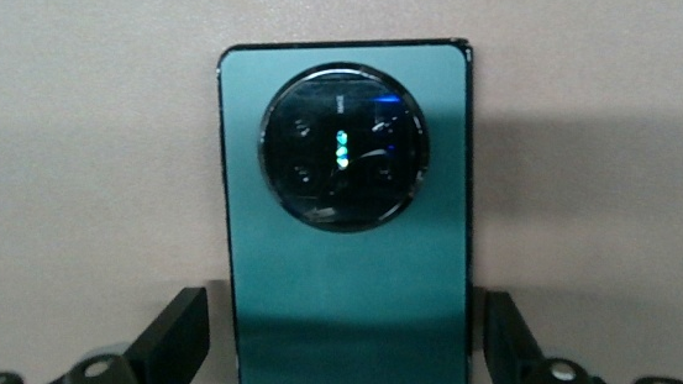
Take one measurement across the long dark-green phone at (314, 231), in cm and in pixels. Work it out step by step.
Physical size ≈ 7.1 cm
Endpoints: (227, 231), (471, 231)
Size in the image = 471 - 227 = 244 px
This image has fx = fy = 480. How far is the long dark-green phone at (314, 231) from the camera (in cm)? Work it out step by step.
Distance = focal length * physical size / size in the image = 480 * 7.1 / 244 = 14.0 cm
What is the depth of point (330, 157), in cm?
13.1
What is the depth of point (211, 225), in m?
0.150
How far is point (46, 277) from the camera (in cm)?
15.4
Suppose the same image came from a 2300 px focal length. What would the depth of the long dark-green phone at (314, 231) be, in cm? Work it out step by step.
Distance = focal length * physical size / size in the image = 2300 * 7.1 / 244 = 66.9 cm
